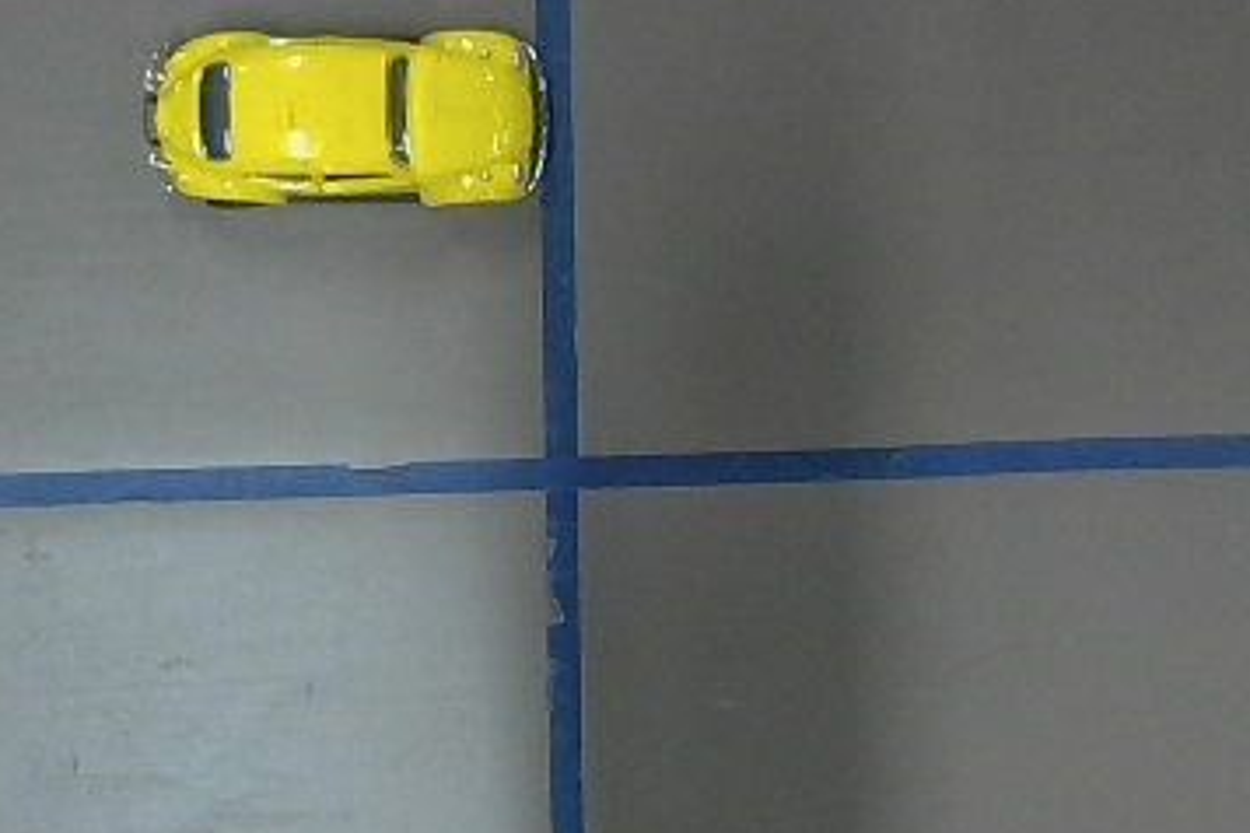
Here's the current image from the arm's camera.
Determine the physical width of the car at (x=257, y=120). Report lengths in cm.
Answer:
4.4
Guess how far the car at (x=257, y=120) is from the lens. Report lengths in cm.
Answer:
45.1
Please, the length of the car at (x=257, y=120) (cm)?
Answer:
11.6
